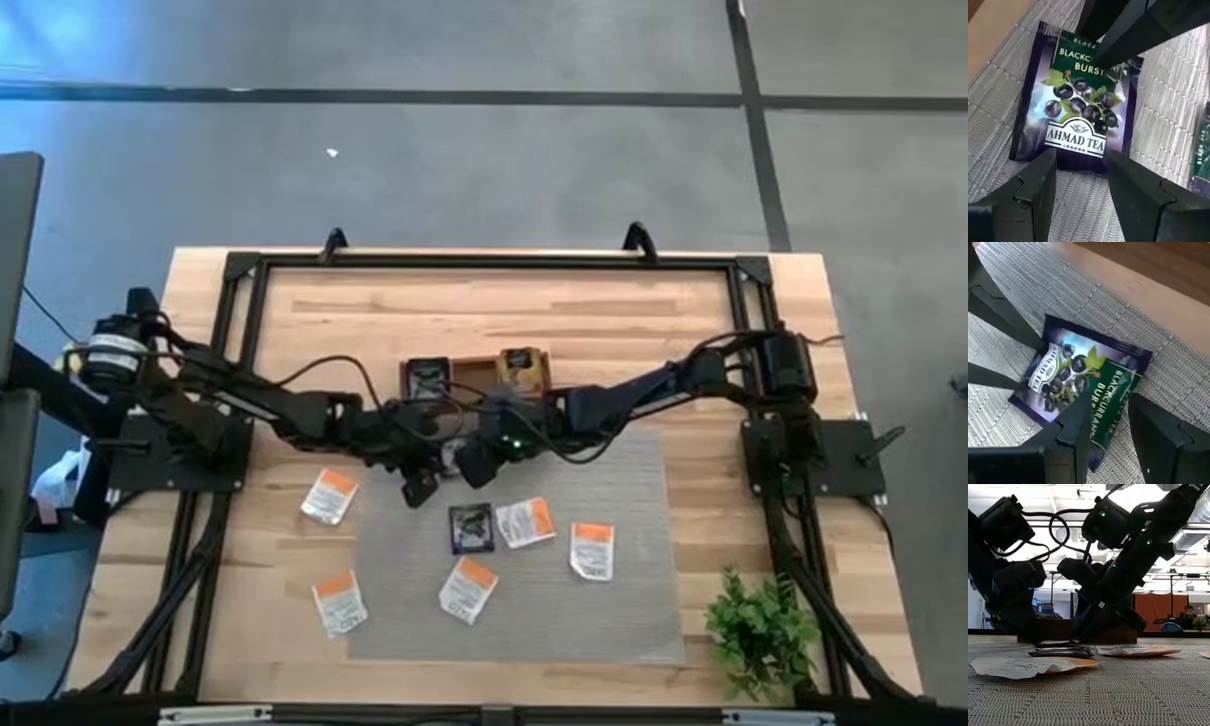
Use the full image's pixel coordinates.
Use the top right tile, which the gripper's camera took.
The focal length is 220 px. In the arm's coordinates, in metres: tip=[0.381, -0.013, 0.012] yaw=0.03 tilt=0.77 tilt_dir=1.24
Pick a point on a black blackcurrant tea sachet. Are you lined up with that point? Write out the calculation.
Black blackcurrant tea sachet: at (1075, 101)
Spot straight below the gripper: (1085, 161)
Offset right in the image: about -0.009 m
Offset up in the image: about 0.027 m
Image right, in the arm's axes = (cos(yaw), sin(yaw)) = (cos(0.03), sin(0.03)) = (1.000, 0.030)
Image up, in the arm's axes = (-sin(yaw), cos(yaw)) = (-0.030, 1.000)
Move = offset right * image right + offset up * image up = -0.009 * (1.000, 0.030) + 0.027 * (-0.030, 1.000) = (-0.010, 0.027) m
Target = tip + move = (0.381, -0.013) + (-0.010, 0.027) = (0.371, 0.014) m
Length of the move = sqrt((-0.010)^2 + 0.027^2) = 0.029 m
Lined up (within 0.02 m)? 0.029 >= 0.02, so no
